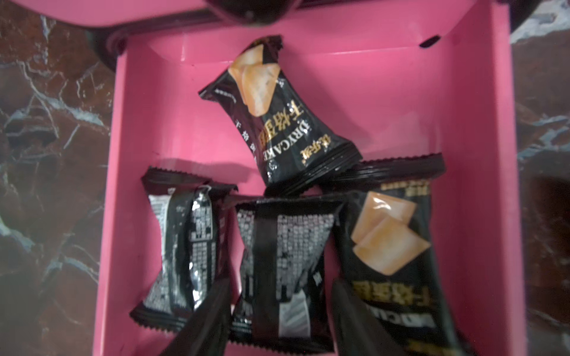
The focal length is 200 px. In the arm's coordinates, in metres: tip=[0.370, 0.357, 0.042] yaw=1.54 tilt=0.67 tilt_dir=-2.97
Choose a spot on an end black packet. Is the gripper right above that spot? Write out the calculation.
End black packet: pixel (389, 271)
Where the gripper would land: (281, 289)
Error right in the image ≈ 0.049 m
Error up in the image ≈ 0.011 m
Image right, in the arm's axes = (cos(yaw), sin(yaw)) = (cos(1.54), sin(1.54)) = (0.031, 1.000)
Image up, in the arm's axes = (-sin(yaw), cos(yaw)) = (-1.000, 0.031)
Move = error right × image right + error up × image up = 0.049 × (0.031, 1.000) + 0.011 × (-1.000, 0.031) = (-0.009, 0.049) m
Goal = tip + move = (0.370, 0.357) + (-0.009, 0.049) = (0.361, 0.406) m
Length of the move = √((-0.009)² + 0.049²) = 0.050 m
Lined up (within 0.02 m)? 0.050 ≥ 0.02, so no
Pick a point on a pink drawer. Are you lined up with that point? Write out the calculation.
Pink drawer: pixel (412, 100)
Where the gripper would land: (281, 289)
Error right in the image ≈ 0.069 m
Error up in the image ≈ 0.089 m
Image right, in the arm's axes = (cos(yaw), sin(yaw)) = (cos(1.54), sin(1.54)) = (0.031, 1.000)
Image up, in the arm's axes = (-sin(yaw), cos(yaw)) = (-1.000, 0.031)
Move = error right × image right + error up × image up = 0.069 × (0.031, 1.000) + 0.089 × (-1.000, 0.031) = (-0.087, 0.072) m
Goal = tip + move = (0.370, 0.357) + (-0.087, 0.072) = (0.283, 0.429) m
Length of the move = √((-0.087)² + 0.072²) = 0.113 m
Lined up (within 0.02 m)? 0.113 ≥ 0.02, so no
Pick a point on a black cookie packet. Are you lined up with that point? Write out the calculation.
Black cookie packet: pixel (297, 151)
Where the gripper would land: (281, 289)
Error right in the image ≈ 0.009 m
Error up in the image ≈ 0.059 m
Image right, in the arm's axes = (cos(yaw), sin(yaw)) = (cos(1.54), sin(1.54)) = (0.031, 1.000)
Image up, in the arm's axes = (-sin(yaw), cos(yaw)) = (-1.000, 0.031)
Move = error right × image right + error up × image up = 0.009 × (0.031, 1.000) + 0.059 × (-1.000, 0.031) = (-0.059, 0.011) m
Goal = tip + move = (0.370, 0.357) + (-0.059, 0.011) = (0.311, 0.368) m
Length of the move = √((-0.059)² + 0.011²) = 0.060 m
Lined up (within 0.02 m)? 0.060 ≥ 0.02, so no
